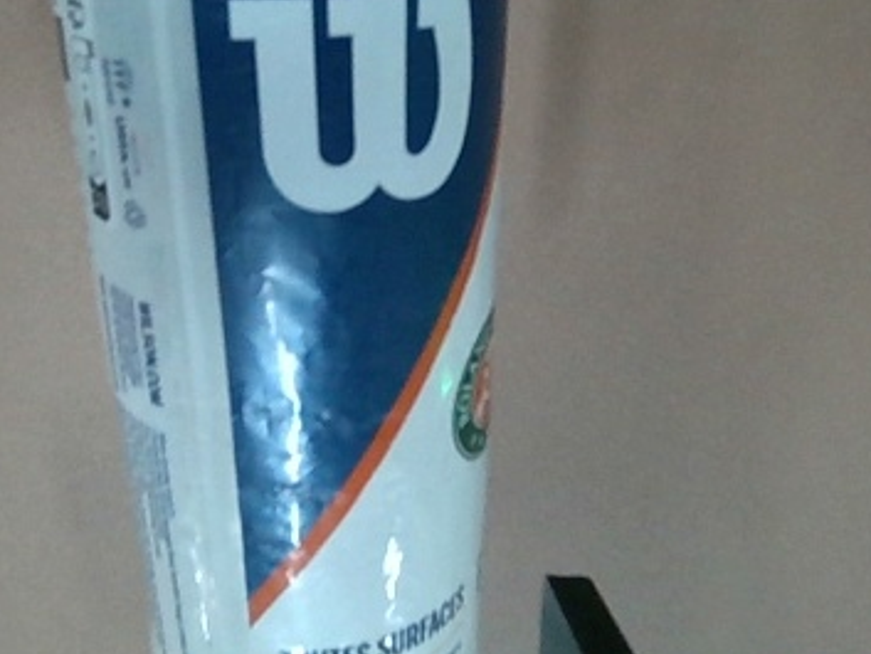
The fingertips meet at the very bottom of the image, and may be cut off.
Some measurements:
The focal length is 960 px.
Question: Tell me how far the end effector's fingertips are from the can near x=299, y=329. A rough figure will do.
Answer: 6 cm

